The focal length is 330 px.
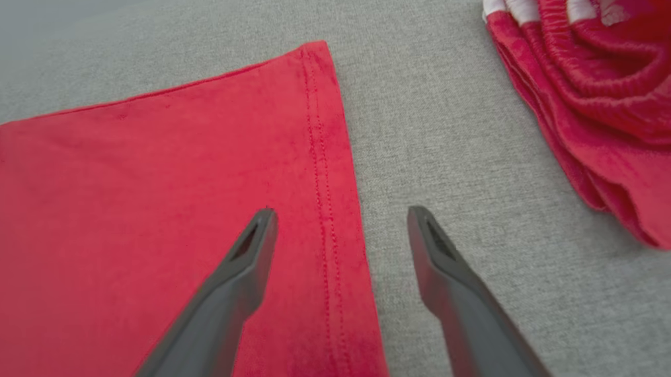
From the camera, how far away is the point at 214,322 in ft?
0.22

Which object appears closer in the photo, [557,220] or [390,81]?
[557,220]

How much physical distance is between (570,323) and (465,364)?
0.249ft

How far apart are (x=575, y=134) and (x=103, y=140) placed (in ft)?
0.76

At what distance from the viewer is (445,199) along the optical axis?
13.9cm

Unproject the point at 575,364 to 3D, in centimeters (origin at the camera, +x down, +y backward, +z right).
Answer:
(5.9, -10.8, 8.1)

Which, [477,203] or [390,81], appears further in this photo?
[390,81]

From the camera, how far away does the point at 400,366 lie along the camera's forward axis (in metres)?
0.11

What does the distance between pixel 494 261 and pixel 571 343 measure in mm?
36

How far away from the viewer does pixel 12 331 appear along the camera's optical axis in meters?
0.13

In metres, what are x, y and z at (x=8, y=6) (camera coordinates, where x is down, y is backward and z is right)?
(-0.311, -0.513, -0.558)

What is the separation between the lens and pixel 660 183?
0.12 metres

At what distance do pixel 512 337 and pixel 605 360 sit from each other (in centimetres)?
7.8

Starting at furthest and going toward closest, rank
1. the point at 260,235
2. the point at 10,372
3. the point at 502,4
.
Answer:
1. the point at 502,4
2. the point at 10,372
3. the point at 260,235

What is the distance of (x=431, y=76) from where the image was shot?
17.4cm

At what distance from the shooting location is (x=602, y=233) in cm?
12.6

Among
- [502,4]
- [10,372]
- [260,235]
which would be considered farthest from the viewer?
[502,4]

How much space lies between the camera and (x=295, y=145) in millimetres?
158

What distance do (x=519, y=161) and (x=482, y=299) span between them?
0.10m

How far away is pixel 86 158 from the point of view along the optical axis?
17.0 cm

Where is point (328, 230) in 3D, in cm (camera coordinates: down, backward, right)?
(1.7, -13.6, -0.3)

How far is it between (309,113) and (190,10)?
6.55 inches
